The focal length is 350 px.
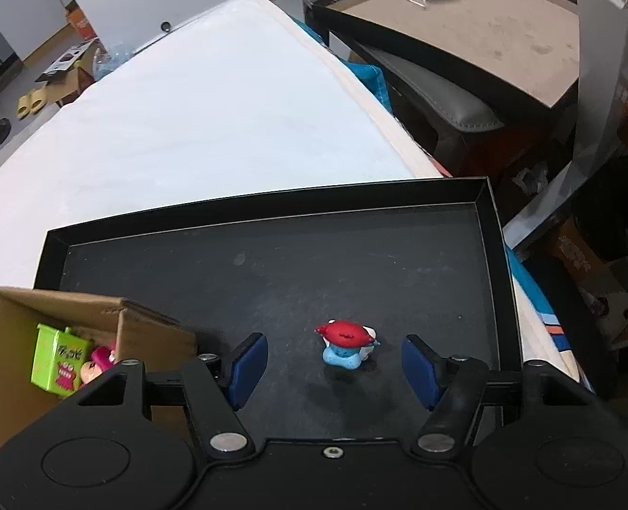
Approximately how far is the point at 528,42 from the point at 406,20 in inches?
6.91

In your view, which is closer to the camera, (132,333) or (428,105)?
(132,333)

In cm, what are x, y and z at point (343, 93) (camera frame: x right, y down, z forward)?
(2.7, -15.9, 32.4)

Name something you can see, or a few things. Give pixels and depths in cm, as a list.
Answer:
- red cap (347, 344): 18.4 cm
- shallow black rectangular tray (276, 275): 26.2 cm

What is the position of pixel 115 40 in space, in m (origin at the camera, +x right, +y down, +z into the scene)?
(-0.816, -0.865, 1.067)

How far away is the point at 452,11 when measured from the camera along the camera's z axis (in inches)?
16.03

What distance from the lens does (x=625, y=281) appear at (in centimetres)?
59.6

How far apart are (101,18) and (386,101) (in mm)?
1308

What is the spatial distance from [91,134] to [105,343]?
0.300 metres

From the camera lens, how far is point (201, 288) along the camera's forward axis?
0.887 feet

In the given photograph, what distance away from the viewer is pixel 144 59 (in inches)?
17.21

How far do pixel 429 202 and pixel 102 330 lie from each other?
0.937ft

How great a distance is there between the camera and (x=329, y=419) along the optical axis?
0.721ft

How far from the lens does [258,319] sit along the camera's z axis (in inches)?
9.95

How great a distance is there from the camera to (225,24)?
42.4 cm

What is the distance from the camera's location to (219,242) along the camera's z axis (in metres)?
0.282

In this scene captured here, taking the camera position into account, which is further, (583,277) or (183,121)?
(583,277)

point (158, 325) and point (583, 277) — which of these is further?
point (583, 277)
